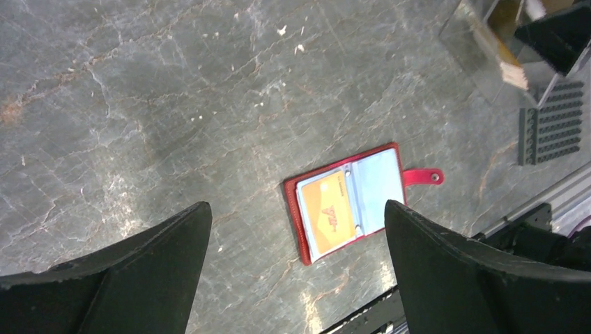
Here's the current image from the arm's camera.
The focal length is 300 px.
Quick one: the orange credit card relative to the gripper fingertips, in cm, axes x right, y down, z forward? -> (3.0, 1.1, 18.7)
